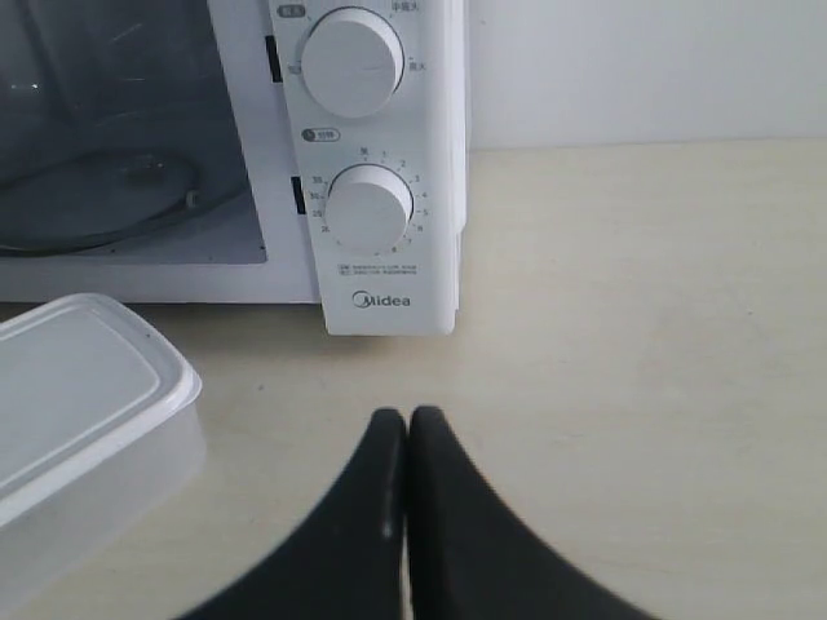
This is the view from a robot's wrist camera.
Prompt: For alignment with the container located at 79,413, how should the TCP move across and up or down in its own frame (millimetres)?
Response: It's 156 millimetres left and 94 millimetres down in the gripper's frame.

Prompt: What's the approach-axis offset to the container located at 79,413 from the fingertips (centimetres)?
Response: Close to 16.7 centimetres.

